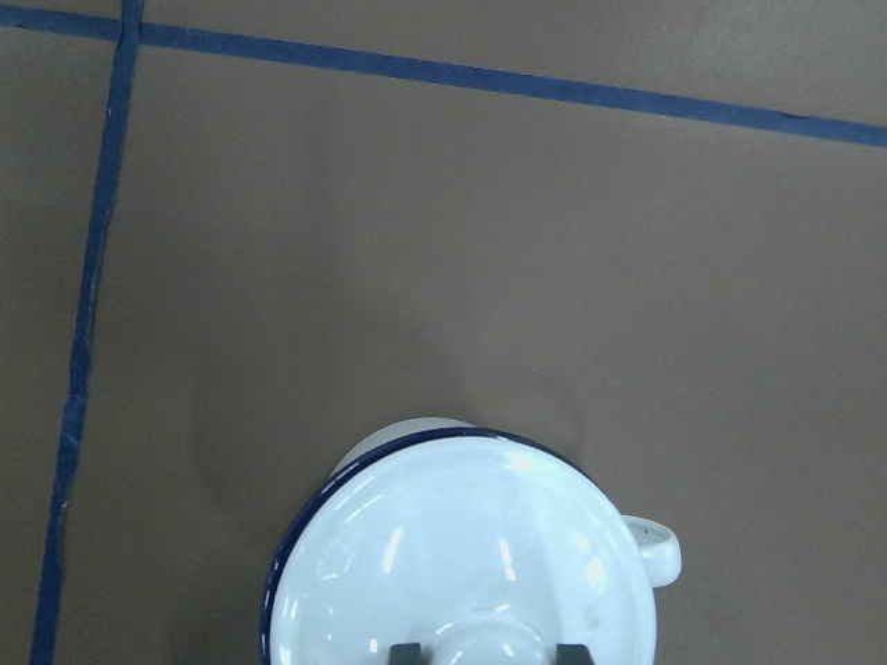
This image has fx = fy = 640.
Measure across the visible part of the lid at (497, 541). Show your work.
True size ≈ 13.3 cm
Edge pixels: (283, 541), (677, 541)
Apparent size = 677 − 283 = 394 px
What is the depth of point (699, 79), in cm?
29.2
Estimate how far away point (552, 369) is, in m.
0.286
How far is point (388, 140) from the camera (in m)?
0.285
